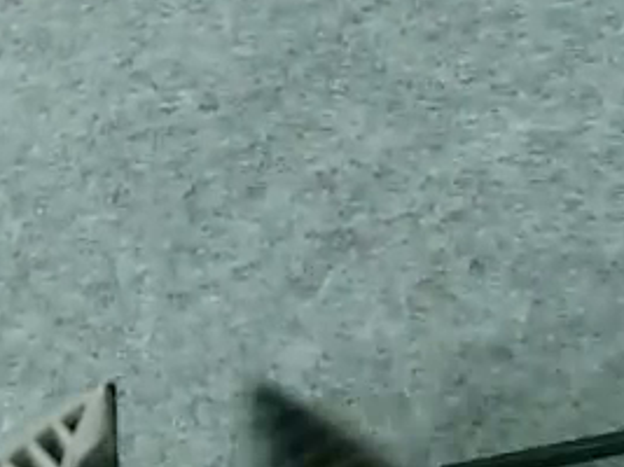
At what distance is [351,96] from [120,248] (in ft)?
0.267

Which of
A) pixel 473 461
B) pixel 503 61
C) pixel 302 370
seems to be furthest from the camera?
pixel 503 61

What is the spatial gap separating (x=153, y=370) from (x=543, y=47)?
144 millimetres

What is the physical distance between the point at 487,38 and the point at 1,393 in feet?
0.560

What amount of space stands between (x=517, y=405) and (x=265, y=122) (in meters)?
0.118

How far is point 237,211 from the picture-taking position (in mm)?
292

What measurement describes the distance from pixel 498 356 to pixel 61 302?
117 millimetres

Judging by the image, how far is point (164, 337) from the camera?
0.269 metres

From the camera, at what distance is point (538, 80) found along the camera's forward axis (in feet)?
0.983

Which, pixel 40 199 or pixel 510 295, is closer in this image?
pixel 510 295

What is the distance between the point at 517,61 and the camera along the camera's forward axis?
306 mm

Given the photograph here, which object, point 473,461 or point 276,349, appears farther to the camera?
point 276,349

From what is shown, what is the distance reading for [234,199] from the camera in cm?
29.4

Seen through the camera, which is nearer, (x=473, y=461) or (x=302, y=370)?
(x=473, y=461)

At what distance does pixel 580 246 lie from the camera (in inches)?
10.30

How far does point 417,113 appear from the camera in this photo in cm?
30.1

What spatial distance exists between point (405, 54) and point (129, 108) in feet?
0.285

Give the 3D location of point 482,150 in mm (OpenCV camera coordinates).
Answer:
(45, -22, 287)

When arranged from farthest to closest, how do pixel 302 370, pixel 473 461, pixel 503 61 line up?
1. pixel 503 61
2. pixel 302 370
3. pixel 473 461

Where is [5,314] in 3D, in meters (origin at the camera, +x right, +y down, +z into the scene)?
(-0.084, 0.022, 0.285)

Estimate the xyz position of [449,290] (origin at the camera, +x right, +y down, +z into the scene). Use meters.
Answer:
(0.033, 0.014, 0.261)

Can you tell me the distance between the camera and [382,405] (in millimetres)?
245

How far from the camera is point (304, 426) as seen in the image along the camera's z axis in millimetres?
122
